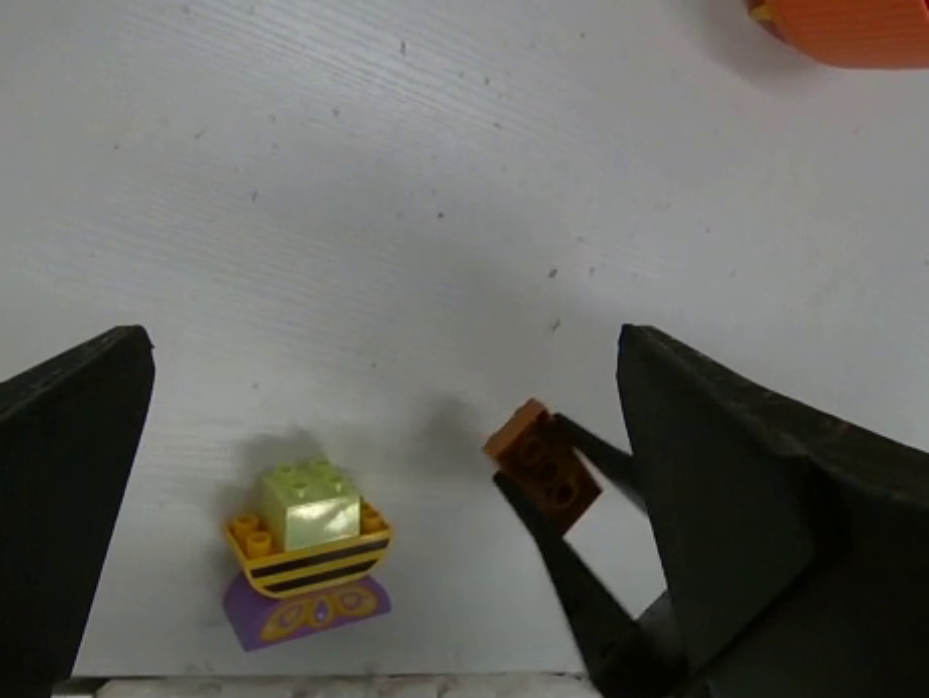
In camera coordinates, the pale green brick at column 308, row 497 has a depth of 12.1 in.
Measured across, the pale green brick at column 308, row 497 comes to 1.6 in.
The breadth of the orange-brown brick at column 531, row 451 is about 1.1 in.
distance from the pale green brick at column 308, row 497 to the orange-brown brick at column 531, row 451 is roughly 3.7 in
